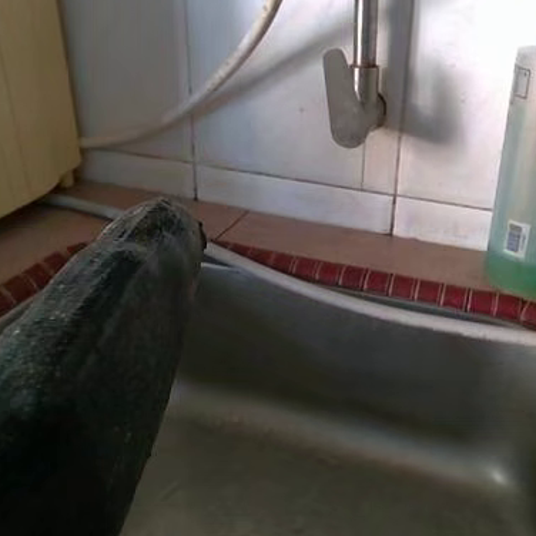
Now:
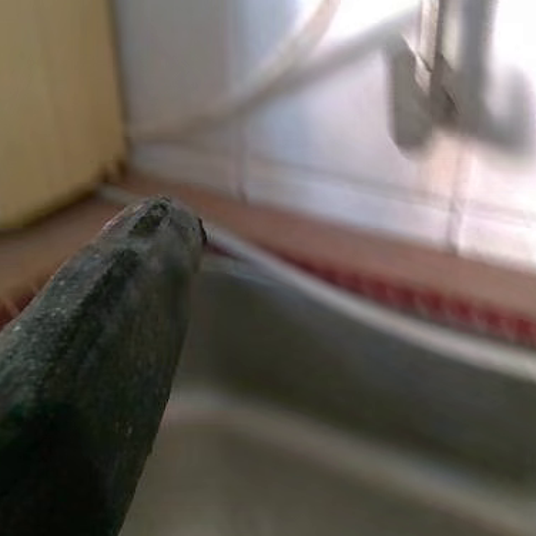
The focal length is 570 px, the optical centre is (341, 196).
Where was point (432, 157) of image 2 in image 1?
[369, 153]
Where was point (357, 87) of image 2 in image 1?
[298, 92]
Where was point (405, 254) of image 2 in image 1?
[350, 241]
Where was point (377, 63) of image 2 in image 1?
[316, 70]
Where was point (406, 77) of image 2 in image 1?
[344, 82]
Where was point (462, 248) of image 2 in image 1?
[398, 231]
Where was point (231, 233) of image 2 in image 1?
hidden
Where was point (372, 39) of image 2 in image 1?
[311, 48]
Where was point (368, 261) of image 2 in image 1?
[316, 249]
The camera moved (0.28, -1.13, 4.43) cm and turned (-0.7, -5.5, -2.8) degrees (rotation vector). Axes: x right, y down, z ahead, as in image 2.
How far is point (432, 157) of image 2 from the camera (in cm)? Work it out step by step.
Same point in image 1: (369, 153)
Lens distortion: small
With the camera's turn undone = (369, 153) rotated by (0.7, 5.5, 2.8) degrees = (427, 148)
Shift in y = 148 - 157 = -9 px, too small to triangulate
Estimated depth ≈ 44.9 cm
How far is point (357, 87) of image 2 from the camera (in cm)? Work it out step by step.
Same point in image 1: (298, 92)
Lens distortion: small
With the camera's turn undone = (298, 92) rotated by (0.7, 5.5, 2.8) degrees = (358, 84)
Shift in y = 84 - 87 = -3 px, too small to triangulate
Estimated depth ≈ 44.9 cm
